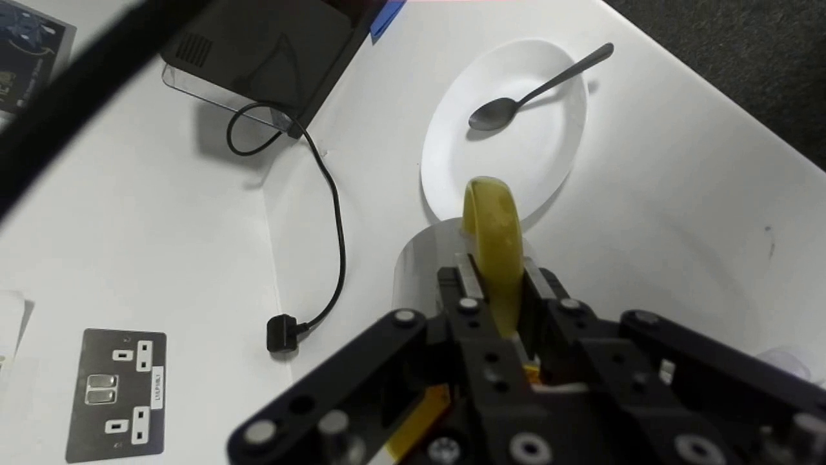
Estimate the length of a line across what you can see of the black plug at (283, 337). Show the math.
Actual size ≈ 5.0 cm
Endpoints: (283, 314), (283, 352)
Apparent size = 352 - 314 = 38 px
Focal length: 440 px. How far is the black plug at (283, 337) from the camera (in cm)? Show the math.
Depth = focal length × actual size / apparent size = 440 × 5.0 / 38 = 57.9 cm
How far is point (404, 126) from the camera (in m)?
0.548
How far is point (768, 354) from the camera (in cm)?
24.6
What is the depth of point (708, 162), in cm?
29.2
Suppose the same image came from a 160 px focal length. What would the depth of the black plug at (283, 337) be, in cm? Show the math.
Depth = focal length × actual size / apparent size = 160 × 5.0 / 38 = 21.1 cm
